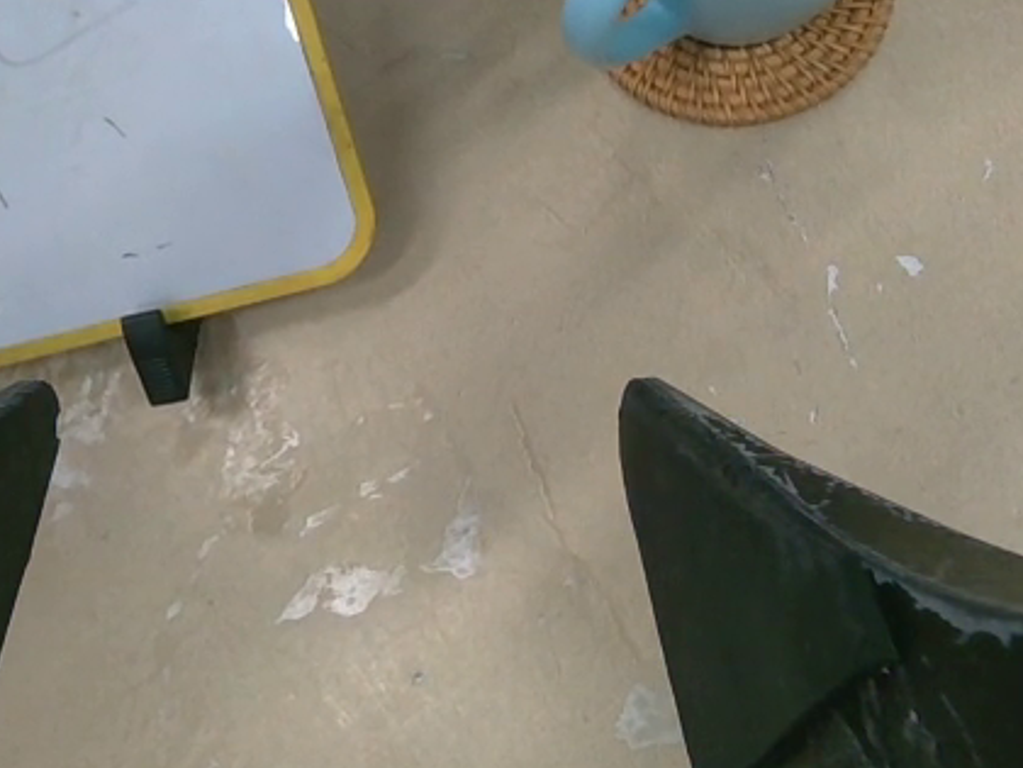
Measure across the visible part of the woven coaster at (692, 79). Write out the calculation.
Real size ~ 7.8 cm
Opposite edges: (658, 110), (893, 9)
Apparent size = sqrt((893 - 658)**2 + (110 - 9)**2) = 256 px
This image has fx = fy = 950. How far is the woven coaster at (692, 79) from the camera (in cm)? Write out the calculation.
Distance from the camera = focal length * real size / apparent size = 950 * 7.8 / 256 = 28.9 cm
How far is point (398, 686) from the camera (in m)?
0.285
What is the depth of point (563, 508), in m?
0.286
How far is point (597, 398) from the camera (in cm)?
29.2
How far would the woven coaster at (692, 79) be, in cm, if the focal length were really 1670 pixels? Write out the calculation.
Distance from the camera = focal length * real size / apparent size = 1670 * 7.8 / 256 = 50.9 cm
